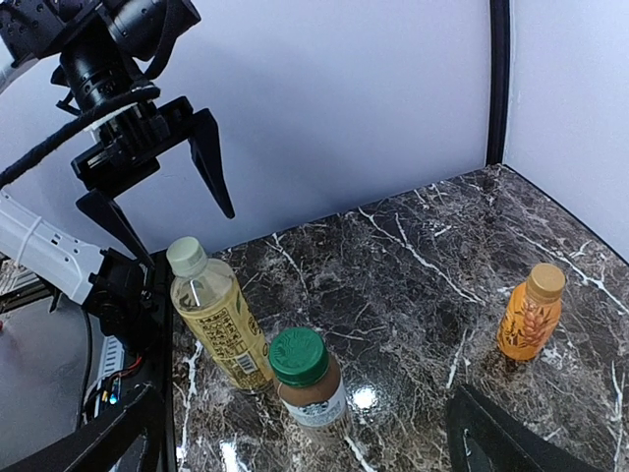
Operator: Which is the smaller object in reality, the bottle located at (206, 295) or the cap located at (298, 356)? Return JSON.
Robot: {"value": "cap"}
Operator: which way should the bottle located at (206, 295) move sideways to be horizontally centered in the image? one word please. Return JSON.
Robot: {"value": "right"}
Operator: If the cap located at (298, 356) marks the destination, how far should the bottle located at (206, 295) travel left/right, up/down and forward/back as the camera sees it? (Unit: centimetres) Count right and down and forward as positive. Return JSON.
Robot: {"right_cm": 7.6, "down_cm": 3.1, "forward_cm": -5.2}
